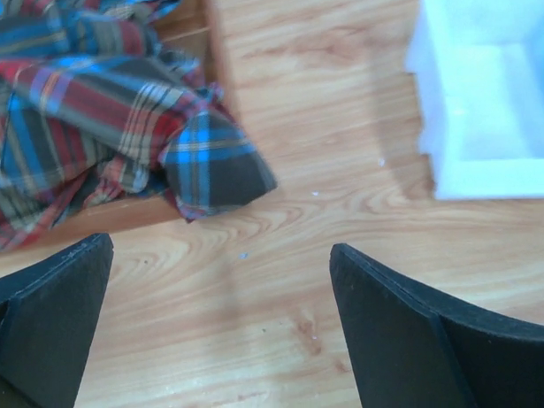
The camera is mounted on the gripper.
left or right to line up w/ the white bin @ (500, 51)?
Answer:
right
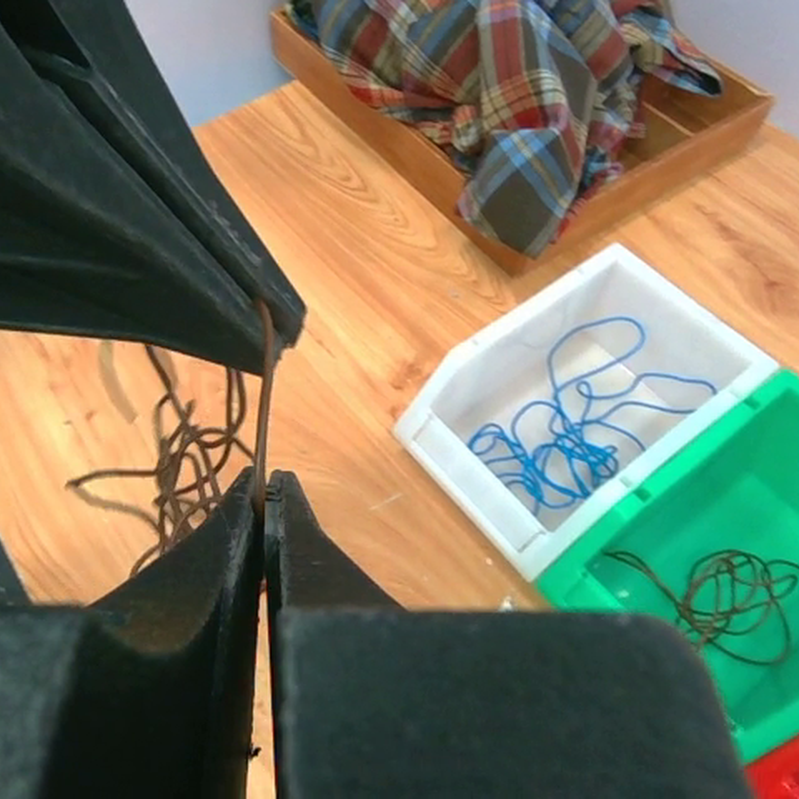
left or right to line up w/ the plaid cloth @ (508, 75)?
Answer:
right
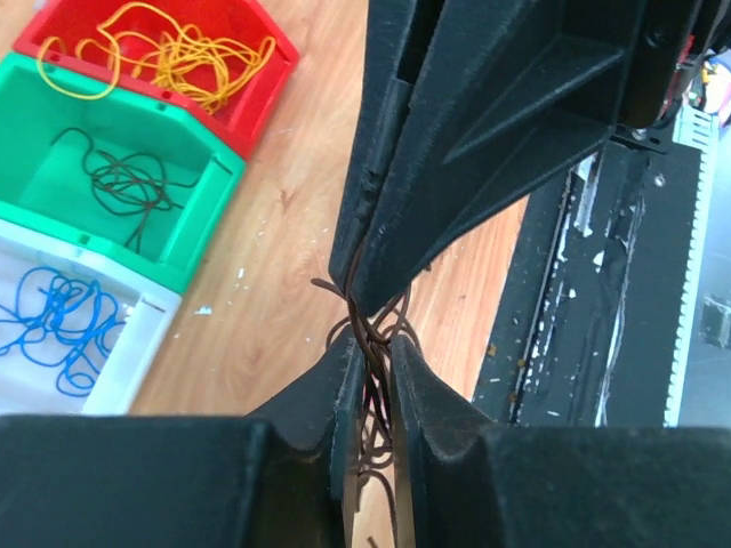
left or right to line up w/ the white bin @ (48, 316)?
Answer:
left
